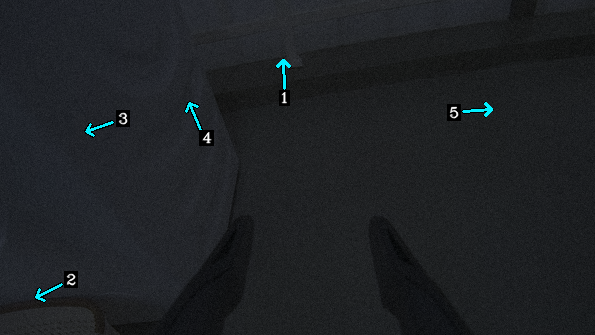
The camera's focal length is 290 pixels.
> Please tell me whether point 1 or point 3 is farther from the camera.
point 1
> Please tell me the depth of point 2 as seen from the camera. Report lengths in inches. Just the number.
16.3
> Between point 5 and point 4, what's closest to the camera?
point 4
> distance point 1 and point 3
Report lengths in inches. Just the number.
33.1
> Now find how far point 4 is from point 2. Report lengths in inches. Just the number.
14.8
